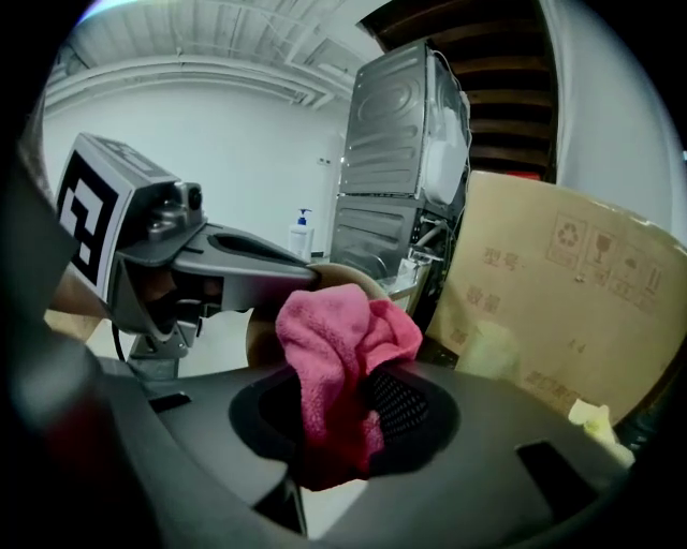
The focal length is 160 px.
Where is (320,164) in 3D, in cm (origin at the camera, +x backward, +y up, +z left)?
(-204.4, 151.5, 34.6)

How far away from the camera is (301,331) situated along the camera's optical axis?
83mm

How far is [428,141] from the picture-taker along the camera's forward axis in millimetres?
465

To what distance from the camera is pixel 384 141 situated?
0.572 m

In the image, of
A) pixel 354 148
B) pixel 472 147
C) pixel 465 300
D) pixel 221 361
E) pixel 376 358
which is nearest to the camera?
pixel 376 358

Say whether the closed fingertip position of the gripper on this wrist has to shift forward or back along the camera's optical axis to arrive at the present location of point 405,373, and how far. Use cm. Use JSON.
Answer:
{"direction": "back", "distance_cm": 4.1}

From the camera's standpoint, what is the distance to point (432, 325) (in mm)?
313

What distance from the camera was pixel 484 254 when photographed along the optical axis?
0.698 feet

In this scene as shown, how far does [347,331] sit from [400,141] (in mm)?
735

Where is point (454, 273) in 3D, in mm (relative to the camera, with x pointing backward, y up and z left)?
(-261, -5, -199)

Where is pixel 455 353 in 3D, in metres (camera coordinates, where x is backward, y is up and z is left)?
(-0.254, -0.158, -0.212)

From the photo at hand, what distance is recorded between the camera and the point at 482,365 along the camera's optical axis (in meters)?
0.162

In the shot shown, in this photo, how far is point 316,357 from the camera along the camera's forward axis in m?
0.071

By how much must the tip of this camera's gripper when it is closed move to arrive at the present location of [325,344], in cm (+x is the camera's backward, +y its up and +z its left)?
(3.0, 1.6, 0.3)

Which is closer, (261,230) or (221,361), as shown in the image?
(221,361)

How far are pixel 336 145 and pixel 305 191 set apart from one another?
0.879m

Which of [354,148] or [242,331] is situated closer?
[242,331]

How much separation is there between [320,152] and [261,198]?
105.5cm

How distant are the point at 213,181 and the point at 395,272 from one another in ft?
6.927

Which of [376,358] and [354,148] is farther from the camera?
[354,148]

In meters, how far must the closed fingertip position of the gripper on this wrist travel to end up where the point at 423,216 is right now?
0.605

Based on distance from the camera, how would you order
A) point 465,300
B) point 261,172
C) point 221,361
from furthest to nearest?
point 261,172 → point 465,300 → point 221,361

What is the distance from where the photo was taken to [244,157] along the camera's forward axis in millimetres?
1479

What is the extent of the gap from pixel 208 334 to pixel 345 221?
76.4 centimetres

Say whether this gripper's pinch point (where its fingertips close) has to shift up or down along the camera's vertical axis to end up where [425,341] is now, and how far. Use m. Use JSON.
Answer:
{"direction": "down", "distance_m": 0.088}

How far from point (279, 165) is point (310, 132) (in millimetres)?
661

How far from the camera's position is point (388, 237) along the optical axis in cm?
65.1
